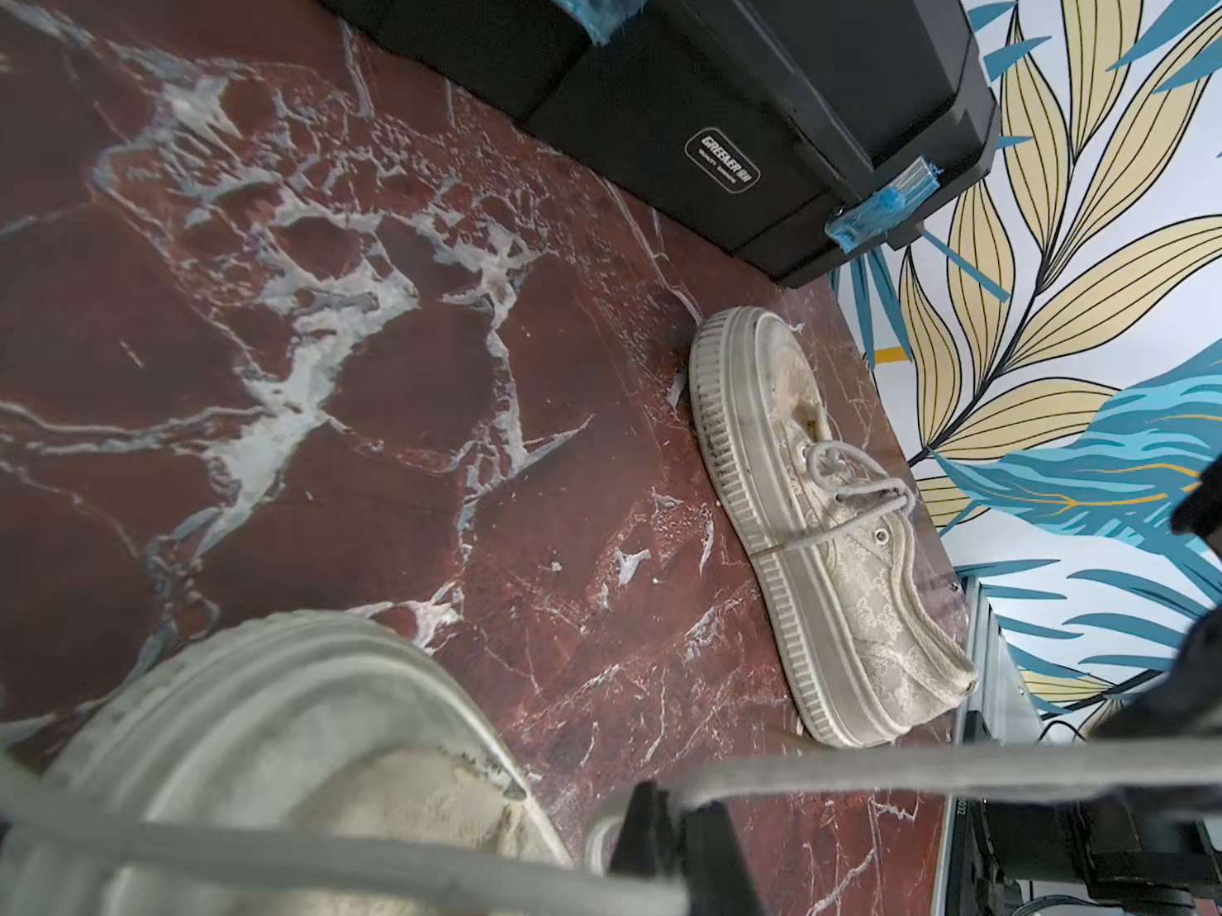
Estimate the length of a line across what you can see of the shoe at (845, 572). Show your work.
Actual span ≈ 23.5 cm
Edge pixels: (745, 307), (906, 731)
Span in pixels = √((906 - 745)² + (731 - 307)²) = 454 px
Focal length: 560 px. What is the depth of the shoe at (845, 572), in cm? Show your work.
Depth = focal length × actual span / span in pixels = 560 × 23.5 / 454 = 29.0 cm
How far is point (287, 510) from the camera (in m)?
0.15
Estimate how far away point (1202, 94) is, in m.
0.46
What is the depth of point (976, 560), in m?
0.70
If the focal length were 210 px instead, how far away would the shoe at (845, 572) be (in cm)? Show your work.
Depth = focal length × actual span / span in pixels = 210 × 23.5 / 454 = 10.9 cm
